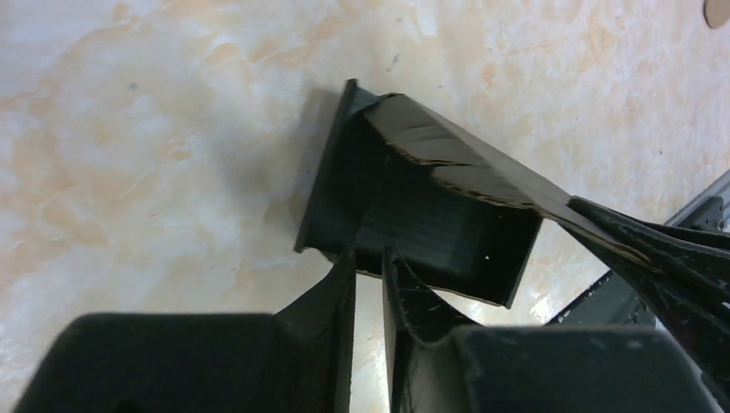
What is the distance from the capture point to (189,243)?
0.157 metres

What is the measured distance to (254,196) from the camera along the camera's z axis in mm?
168

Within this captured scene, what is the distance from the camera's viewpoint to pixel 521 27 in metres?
0.243

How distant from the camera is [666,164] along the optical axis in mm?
389

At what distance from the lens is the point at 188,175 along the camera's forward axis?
0.153 m

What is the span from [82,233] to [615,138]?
382 millimetres

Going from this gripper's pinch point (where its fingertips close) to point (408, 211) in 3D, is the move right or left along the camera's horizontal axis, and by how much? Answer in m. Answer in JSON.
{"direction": "right", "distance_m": 0.021}

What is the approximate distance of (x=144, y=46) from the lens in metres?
0.138

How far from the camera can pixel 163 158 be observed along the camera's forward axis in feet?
0.483

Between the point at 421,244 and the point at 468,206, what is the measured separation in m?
0.039

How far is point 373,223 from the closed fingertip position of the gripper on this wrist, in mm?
53

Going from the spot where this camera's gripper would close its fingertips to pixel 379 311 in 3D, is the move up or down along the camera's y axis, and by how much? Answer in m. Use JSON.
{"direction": "down", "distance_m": 0.042}

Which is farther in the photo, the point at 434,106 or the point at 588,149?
the point at 588,149

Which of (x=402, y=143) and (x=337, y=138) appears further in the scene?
(x=337, y=138)

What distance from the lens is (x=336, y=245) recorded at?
0.192 meters

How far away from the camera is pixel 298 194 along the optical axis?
179 millimetres

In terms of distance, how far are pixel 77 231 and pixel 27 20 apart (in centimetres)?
7.2

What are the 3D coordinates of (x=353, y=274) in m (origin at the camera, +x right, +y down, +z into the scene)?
(-0.005, 0.021, 0.115)

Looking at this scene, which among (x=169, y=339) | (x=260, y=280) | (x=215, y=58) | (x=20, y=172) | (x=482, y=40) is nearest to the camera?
(x=169, y=339)

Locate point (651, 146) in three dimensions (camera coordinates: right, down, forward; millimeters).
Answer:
(277, -59, 364)

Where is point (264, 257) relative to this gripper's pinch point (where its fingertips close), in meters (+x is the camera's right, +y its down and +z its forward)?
(-0.050, 0.005, 0.026)

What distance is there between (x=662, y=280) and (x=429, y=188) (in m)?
0.118

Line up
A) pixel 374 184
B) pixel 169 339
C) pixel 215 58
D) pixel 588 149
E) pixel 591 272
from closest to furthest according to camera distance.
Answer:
pixel 169 339 → pixel 215 58 → pixel 374 184 → pixel 588 149 → pixel 591 272

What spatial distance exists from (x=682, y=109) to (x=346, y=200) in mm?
409

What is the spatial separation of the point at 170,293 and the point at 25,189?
2.45 inches

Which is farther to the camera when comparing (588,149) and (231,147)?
(588,149)

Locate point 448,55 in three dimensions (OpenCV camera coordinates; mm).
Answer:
(45, -87, 214)
